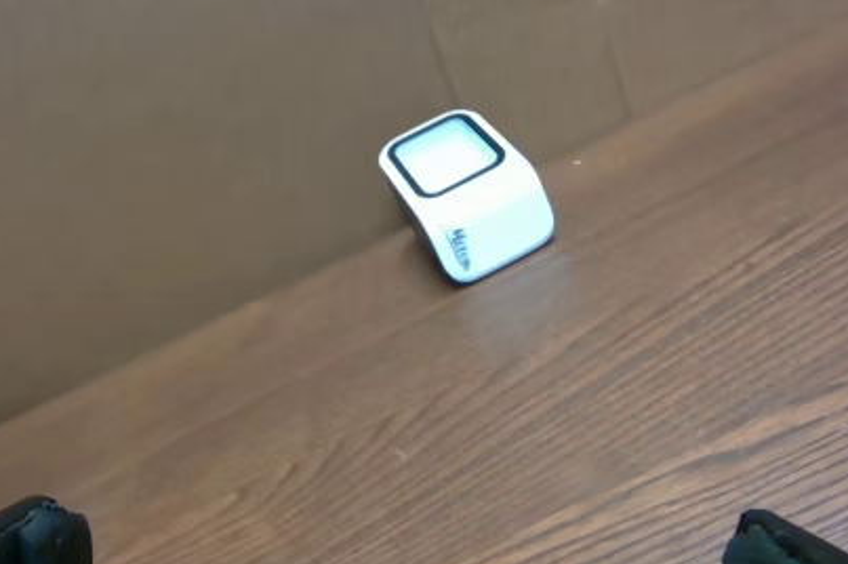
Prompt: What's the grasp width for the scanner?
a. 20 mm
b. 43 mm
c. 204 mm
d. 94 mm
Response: d

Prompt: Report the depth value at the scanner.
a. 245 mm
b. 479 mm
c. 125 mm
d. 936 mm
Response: b

